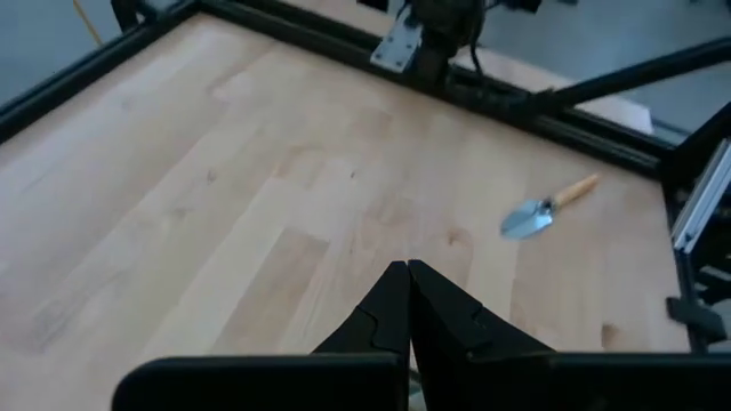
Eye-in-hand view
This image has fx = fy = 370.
<question>Could you estimate how much farther pixel (439, 233) is from the camera than pixel (71, 297) (cm)? Format: JSON</question>
<answer>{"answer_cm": 9.8}</answer>
<question>Who's closer to the camera, pixel (69, 249) or pixel (607, 120)? Format: JSON</question>
<answer>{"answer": "pixel (69, 249)"}</answer>
<question>Guess how far pixel (568, 231) is from the lens. (Unit: cm) Format: JSON</question>
<answer>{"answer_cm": 43.1}</answer>
<question>Is the distance from the camera to pixel (508, 314) greater than the distance to pixel (523, 369)? Format: JSON</question>
<answer>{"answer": true}</answer>
<question>How far is pixel (439, 233) to pixel (69, 249) (cm)? Format: JSON</question>
<answer>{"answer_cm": 35.1}</answer>
